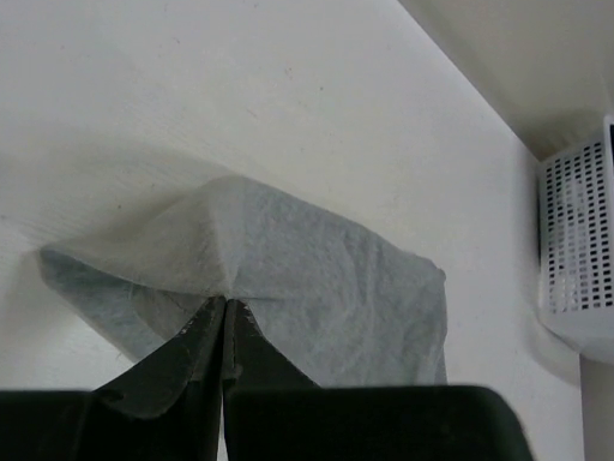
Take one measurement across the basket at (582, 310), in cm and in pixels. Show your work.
Real size ≈ 31.2 cm
Edges: (576, 146), (587, 356)
Size in the image = √((587 − 576)² + (356 − 146)²) = 210 px
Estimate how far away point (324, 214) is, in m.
0.398
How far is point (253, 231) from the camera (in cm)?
34.6
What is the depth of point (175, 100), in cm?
32.7
